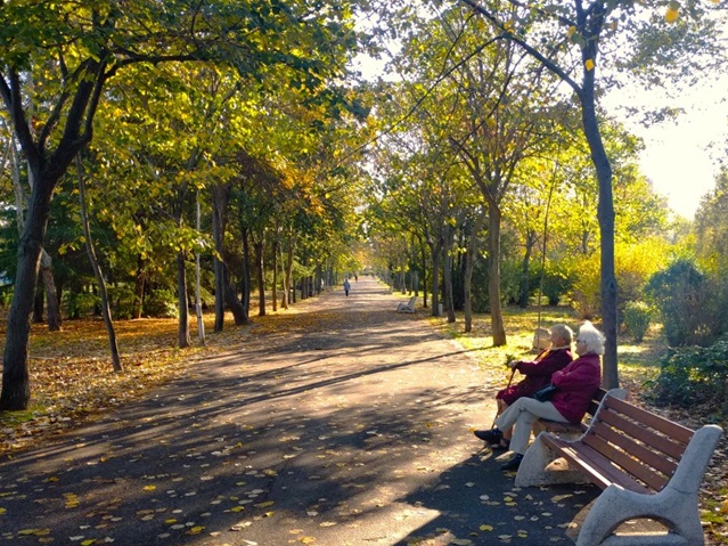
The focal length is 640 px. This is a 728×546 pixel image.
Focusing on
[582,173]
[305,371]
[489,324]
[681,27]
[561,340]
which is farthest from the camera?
[489,324]

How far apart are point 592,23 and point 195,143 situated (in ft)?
26.7

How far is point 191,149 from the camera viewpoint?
15863mm

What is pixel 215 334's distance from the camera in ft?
75.1

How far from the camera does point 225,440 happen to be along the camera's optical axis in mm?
7484

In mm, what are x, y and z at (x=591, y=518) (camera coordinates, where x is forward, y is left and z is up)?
(4079, -1459, -1569)

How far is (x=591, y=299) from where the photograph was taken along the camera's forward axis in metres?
24.1

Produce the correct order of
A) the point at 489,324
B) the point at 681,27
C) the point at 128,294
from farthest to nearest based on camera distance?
the point at 128,294 > the point at 489,324 > the point at 681,27

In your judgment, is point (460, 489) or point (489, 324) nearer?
point (460, 489)

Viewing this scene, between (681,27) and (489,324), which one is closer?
(681,27)

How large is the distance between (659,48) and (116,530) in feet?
31.0

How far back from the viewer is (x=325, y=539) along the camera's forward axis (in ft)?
14.7

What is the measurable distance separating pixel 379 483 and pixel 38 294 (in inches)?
1130

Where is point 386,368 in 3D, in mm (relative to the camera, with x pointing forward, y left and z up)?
(13463, -480, -2013)

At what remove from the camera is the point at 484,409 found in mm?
9056

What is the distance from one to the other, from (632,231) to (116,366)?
41135 mm

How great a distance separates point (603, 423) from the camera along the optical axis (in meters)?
5.52

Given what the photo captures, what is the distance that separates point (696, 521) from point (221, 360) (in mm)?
12427

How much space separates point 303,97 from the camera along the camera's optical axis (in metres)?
8.48

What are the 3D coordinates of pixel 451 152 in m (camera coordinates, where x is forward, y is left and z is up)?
(12.20, -1.66, 2.28)

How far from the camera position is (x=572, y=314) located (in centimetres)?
3395

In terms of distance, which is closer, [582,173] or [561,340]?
[561,340]

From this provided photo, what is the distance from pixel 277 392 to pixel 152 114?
5814 millimetres
